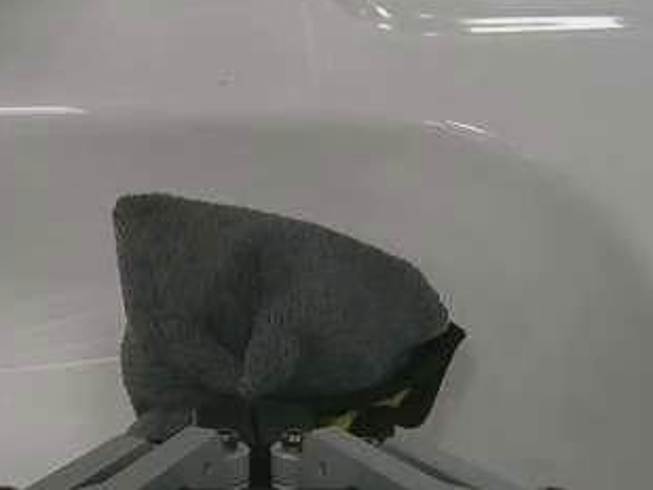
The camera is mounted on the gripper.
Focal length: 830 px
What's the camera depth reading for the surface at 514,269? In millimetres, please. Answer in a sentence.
That's 247 mm.

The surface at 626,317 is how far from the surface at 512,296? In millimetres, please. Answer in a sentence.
It's about 31 mm.

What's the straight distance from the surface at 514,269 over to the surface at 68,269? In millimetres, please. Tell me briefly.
About 167 mm apart.

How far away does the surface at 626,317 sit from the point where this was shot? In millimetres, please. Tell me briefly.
228 mm.

